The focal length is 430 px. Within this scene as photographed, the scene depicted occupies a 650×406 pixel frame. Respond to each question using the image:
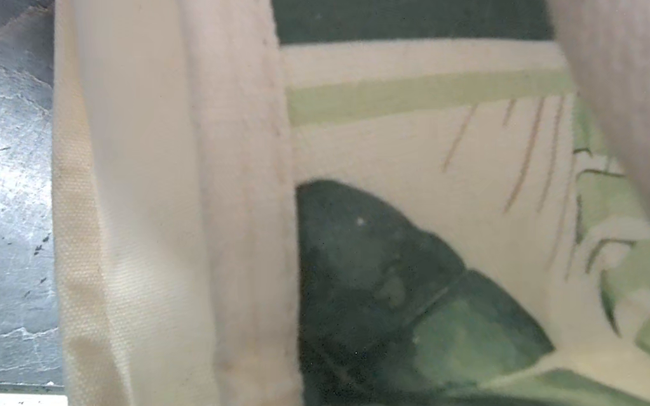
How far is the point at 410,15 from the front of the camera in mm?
71

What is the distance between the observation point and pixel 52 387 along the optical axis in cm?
23.2

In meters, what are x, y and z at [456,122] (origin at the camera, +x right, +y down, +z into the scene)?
(0.023, -0.013, 0.073)

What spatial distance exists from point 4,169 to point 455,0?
0.598ft

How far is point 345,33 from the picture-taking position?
0.068 meters

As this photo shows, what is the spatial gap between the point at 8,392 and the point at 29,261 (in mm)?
68

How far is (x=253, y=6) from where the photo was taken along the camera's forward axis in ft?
0.209

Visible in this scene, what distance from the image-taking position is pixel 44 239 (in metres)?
0.194

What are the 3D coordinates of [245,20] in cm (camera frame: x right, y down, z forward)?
(-1.3, -2.7, 6.3)

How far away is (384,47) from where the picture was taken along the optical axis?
6.9cm

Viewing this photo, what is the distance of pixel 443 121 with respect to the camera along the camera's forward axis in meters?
0.072

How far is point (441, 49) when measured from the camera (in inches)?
2.84

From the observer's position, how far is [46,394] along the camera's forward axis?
0.232m

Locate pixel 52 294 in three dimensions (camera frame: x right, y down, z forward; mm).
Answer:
(-129, 39, 208)
